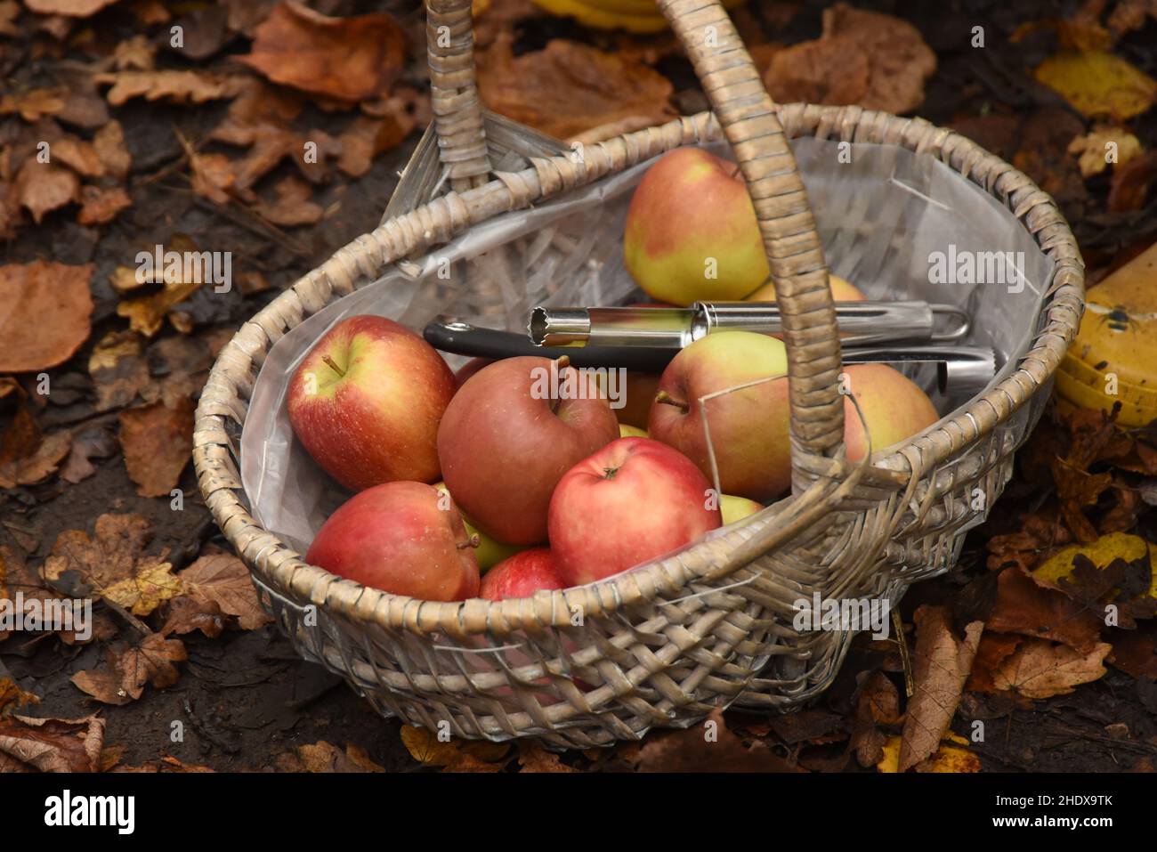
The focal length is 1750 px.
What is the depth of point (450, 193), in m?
0.746
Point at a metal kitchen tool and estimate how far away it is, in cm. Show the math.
Location: (654, 359)
Opposite edges: (427, 340), (991, 369)
Size in pixels = √((991 − 427)² + (369 − 340)²) = 565 px
Physical size ≈ 23.3 cm
Depth = focal length × physical size / size in pixels = 1750 × 23.3 / 565 = 72.2 cm
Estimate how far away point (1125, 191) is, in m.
0.867
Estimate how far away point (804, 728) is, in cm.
67.9
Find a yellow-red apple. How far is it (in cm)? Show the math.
Location: (521, 442)
Opposite edges: (470, 519), (570, 366)
Size in pixels = √((570 − 470)² + (519 − 366)²) = 183 px
Physical size ≈ 7.0 cm
Depth = focal length × physical size / size in pixels = 1750 × 7.0 / 183 = 66.9 cm
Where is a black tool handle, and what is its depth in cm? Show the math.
Location: (521, 345)
Opposite edges: (423, 334), (670, 361)
Size in pixels = √((670 − 423)² + (361 − 334)²) = 248 px
Physical size ≈ 10.2 cm
Depth = focal length × physical size / size in pixels = 1750 × 10.2 / 248 = 72.0 cm
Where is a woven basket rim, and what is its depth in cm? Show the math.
Location: (736, 534)
Opposite edges: (230, 534), (1076, 249)
Size in pixels = √((1076 − 230)² + (534 − 249)²) = 893 px
Physical size ≈ 32.9 cm
Depth = focal length × physical size / size in pixels = 1750 × 32.9 / 893 = 64.5 cm
